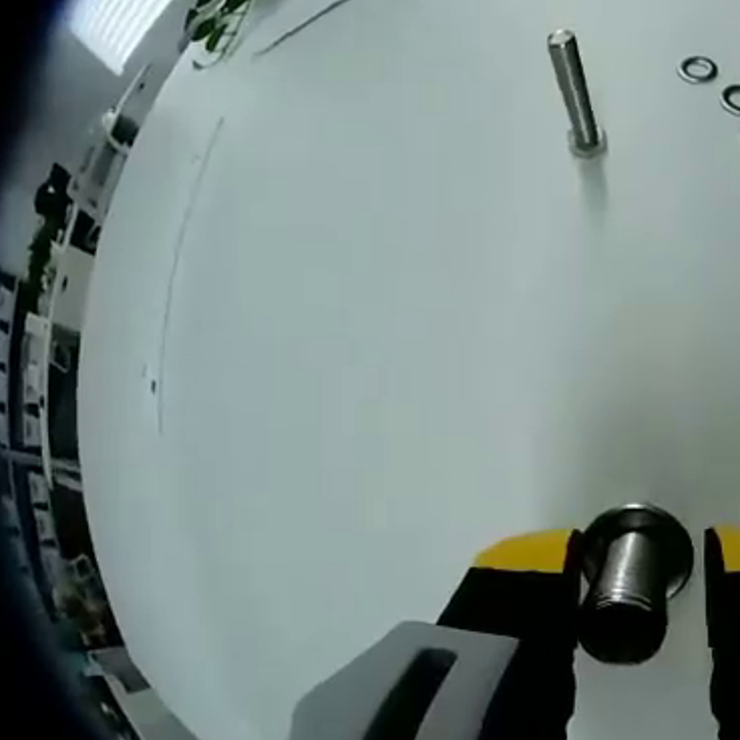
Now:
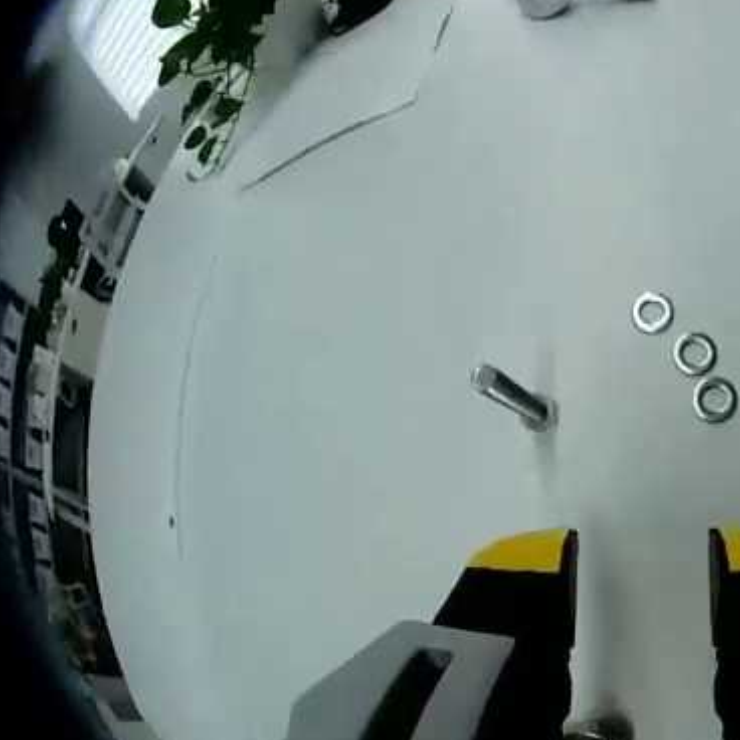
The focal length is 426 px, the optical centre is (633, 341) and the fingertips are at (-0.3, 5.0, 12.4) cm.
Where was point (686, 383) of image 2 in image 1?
[733, 119]
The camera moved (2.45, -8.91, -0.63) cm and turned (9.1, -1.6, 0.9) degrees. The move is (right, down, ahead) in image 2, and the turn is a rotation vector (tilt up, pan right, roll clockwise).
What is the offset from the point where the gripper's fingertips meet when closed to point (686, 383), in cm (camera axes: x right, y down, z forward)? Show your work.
Same point in image 1: (733, 119)
Lens distortion: too large to triangulate
Depth by eye ~ 18.5 cm
Right of the camera = (x - centre x) * depth / focal length = (686 - 633) * 18.5 / 426 = 2.3 cm
Down from the camera = (y - centre y) * depth / focal length = (383 - 341) * 18.5 / 426 = 1.8 cm
Offset = (right, down, depth) - fingertips = (2.3, 1.8, 18.5) - (-0.3, 5.0, 12.4) = (2.6, -3.2, 6.1) cm
Is that point where the fingertips would close? no
